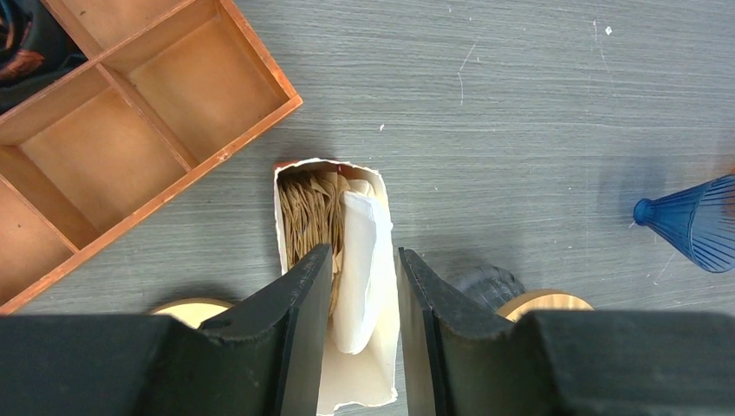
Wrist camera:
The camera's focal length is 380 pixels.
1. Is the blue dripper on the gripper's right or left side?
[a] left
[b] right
b
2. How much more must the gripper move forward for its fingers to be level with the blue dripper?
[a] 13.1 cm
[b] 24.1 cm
a
